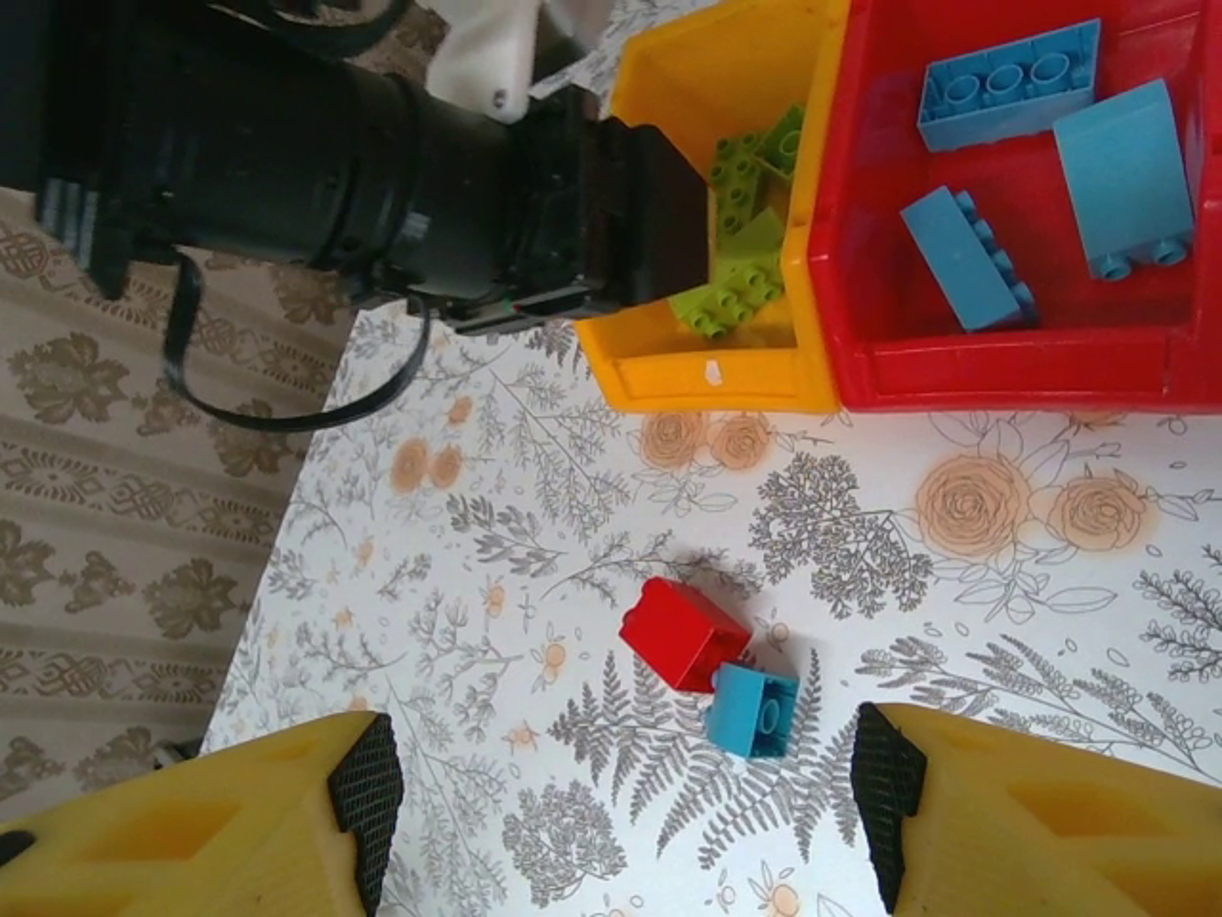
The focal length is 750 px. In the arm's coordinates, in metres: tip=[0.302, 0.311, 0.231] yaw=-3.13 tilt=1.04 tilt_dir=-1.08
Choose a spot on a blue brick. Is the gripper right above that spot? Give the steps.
Blue brick: pixel (751, 711)
Spot straight below the gripper: (1018, 771)
Gap right in the image ≈ -0.081 m
Gap up in the image ≈ 0.024 m
Image right, in the arm's axes = (cos(yaw), sin(yaw)) = (cos(-3.13), sin(-3.13)) = (-1.000, -0.012)
Image up, in the arm's axes = (-sin(yaw), cos(yaw)) = (0.012, -1.000)
Move = gap right × image right + gap up × image up = -0.081 × (-1.000, -0.012) + 0.024 × (0.012, -1.000) = (0.081, -0.023) m
Target = tip + move = (0.302, 0.311) + (0.081, -0.023) = (0.383, 0.288) m
Length of the move = √(0.081² + (-0.023)²) = 0.084 m
Lined up (within 0.02 m)? 0.084 ≥ 0.02, so no
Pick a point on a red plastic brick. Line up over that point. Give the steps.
Red plastic brick: pixel (682, 633)
Spot straight below the gripper: (1018, 771)
Gap right in the image ≈ -0.108 m
Gap up in the image ≈ 0.057 m
Image right, in the arm's axes = (cos(yaw), sin(yaw)) = (cos(-3.13), sin(-3.13)) = (-1.000, -0.012)
Image up, in the arm's axes = (-sin(yaw), cos(yaw)) = (0.012, -1.000)
Move = gap right × image right + gap up × image up = -0.108 × (-1.000, -0.012) + 0.057 × (0.012, -1.000) = (0.109, -0.056) m
Target = tip + move = (0.302, 0.311) + (0.109, -0.056) = (0.411, 0.255) m
Length of the move = √(0.109² + (-0.056)²) = 0.123 m
Lined up already (within 0.02 m)? 0.123 ≥ 0.02, so no
